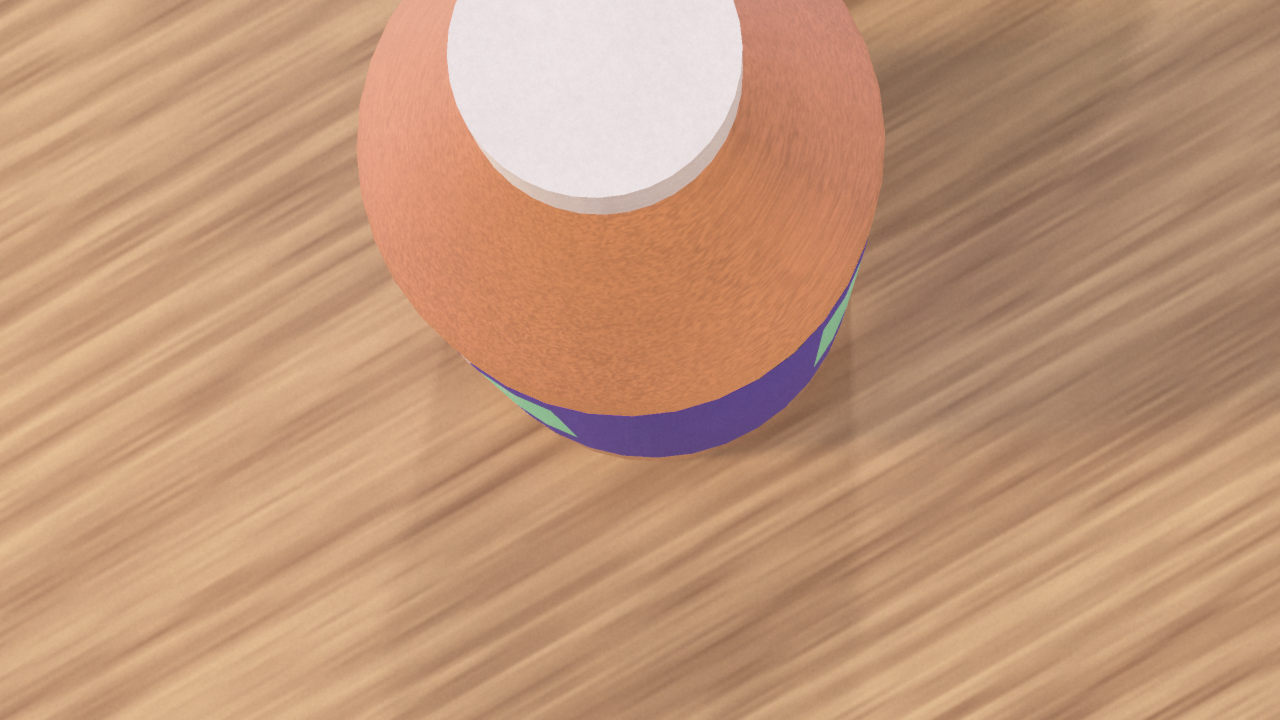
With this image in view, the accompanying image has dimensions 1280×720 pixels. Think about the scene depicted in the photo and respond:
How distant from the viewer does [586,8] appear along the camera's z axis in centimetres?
30.4

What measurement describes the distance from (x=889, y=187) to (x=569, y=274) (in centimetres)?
17.1

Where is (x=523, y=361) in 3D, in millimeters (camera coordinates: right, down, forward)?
(-14, 0, 355)

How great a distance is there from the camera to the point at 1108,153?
1.631 ft

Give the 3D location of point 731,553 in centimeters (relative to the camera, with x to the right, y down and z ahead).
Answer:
(1.5, 3.2, 49.4)

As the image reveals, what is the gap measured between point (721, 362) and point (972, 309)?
0.485ft

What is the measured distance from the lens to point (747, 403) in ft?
1.35

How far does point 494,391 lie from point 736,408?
0.310ft

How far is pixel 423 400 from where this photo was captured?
19.61 inches

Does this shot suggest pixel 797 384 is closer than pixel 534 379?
No

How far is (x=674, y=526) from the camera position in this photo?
0.49 metres

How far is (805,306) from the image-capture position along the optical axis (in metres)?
0.36

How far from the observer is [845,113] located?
35.2 cm

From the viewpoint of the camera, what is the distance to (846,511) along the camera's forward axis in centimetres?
49.4

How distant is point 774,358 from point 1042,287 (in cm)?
14.1

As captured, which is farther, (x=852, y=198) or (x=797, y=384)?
(x=797, y=384)

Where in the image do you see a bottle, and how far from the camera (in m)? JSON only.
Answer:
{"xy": [627, 202], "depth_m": 0.308}

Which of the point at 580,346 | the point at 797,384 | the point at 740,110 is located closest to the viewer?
the point at 740,110
